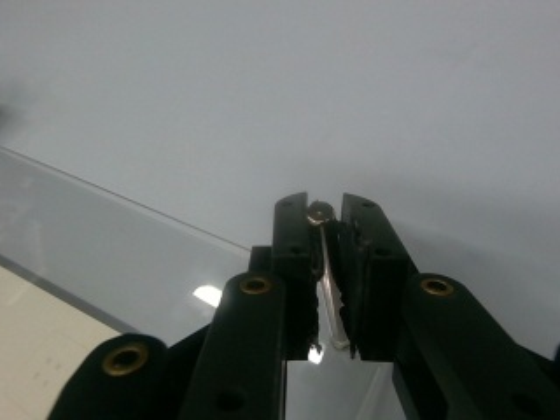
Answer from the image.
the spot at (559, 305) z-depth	11.4cm
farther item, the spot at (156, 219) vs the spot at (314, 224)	The spot at (156, 219)
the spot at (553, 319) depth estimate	11.3cm
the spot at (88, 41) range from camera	32.2cm
